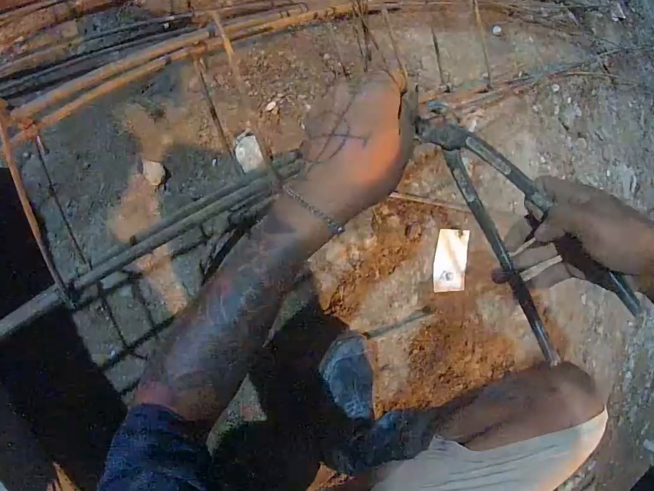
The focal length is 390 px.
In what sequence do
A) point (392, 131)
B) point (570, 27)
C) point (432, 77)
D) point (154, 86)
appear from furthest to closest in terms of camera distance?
1. point (570, 27)
2. point (432, 77)
3. point (154, 86)
4. point (392, 131)

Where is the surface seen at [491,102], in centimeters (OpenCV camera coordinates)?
(38.0, -32.4, 78.8)

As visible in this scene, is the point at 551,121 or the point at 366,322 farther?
the point at 551,121

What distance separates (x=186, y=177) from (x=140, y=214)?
3.25 inches

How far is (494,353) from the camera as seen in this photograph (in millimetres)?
766

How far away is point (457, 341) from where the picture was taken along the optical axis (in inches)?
28.47

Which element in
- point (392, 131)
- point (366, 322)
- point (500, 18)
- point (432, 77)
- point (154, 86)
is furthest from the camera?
point (500, 18)

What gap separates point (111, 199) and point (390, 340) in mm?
502

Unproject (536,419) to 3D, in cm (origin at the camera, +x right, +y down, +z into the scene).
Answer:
(20.2, 16.9, 30.6)

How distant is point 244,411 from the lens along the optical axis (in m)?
0.527

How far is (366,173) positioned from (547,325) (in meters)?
0.848

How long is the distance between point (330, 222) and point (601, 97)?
1508mm

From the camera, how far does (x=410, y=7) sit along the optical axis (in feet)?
2.337

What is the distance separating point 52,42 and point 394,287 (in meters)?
0.689

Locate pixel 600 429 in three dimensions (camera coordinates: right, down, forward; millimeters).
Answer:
(260, 176, 268)

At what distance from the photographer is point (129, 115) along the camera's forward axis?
0.472 meters

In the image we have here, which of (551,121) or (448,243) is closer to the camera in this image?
(448,243)

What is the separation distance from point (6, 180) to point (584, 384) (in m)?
0.914

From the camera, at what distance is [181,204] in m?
0.516

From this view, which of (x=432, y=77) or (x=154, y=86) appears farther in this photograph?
(x=432, y=77)

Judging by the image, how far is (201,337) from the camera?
25.0 cm

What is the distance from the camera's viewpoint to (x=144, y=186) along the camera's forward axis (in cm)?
48.0

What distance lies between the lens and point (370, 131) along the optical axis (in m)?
0.243
